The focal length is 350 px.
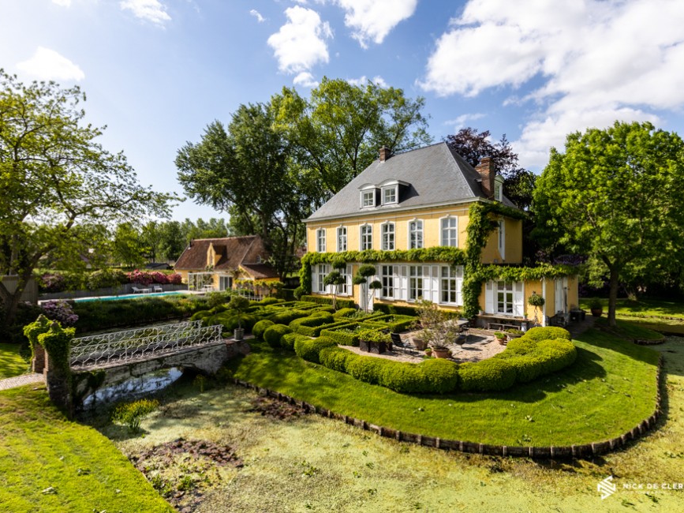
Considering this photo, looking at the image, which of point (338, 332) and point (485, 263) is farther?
point (485, 263)

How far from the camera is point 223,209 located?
138ft

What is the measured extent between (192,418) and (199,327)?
5135 millimetres

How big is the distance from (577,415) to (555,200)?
16414mm

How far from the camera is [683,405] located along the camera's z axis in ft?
41.0

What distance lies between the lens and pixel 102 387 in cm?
1299

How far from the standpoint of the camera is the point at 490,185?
22.3 meters

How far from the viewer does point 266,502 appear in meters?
7.69

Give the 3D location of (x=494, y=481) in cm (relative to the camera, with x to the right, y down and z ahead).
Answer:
(365, 538, 854)

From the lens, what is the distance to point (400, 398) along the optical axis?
12.0 metres

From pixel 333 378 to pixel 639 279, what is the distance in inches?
1356

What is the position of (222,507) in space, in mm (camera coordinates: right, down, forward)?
(-2555, 5380, 7523)

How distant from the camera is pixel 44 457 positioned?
8108 millimetres

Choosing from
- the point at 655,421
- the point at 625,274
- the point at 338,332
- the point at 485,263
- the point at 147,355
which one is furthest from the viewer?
the point at 625,274

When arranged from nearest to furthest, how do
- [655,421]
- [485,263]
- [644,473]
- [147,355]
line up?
[644,473] → [655,421] → [147,355] → [485,263]

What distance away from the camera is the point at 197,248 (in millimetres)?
47821

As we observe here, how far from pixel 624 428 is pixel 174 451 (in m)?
12.9

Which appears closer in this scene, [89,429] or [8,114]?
[89,429]

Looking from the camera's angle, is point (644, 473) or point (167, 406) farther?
point (167, 406)

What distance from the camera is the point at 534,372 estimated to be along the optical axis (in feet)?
41.8

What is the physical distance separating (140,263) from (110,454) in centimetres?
1360

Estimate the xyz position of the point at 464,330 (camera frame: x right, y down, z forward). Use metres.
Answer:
(6.77, 4.09, 19.73)

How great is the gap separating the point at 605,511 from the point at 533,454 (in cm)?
208
